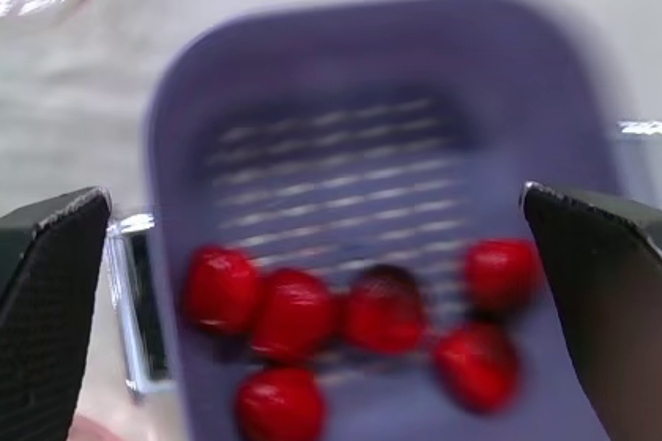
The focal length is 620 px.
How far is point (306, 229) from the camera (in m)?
0.229
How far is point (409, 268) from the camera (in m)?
0.232
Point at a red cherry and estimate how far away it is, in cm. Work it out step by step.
Pixel: (279, 403)
Opposite edges: (237, 415), (325, 415)
Size in pixels = 325 - 237 = 88 px
Actual size ~ 3.0 cm
Distance = focal length * actual size / size in pixels = 620 * 3.0 / 88 = 21.1 cm
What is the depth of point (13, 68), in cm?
22.0
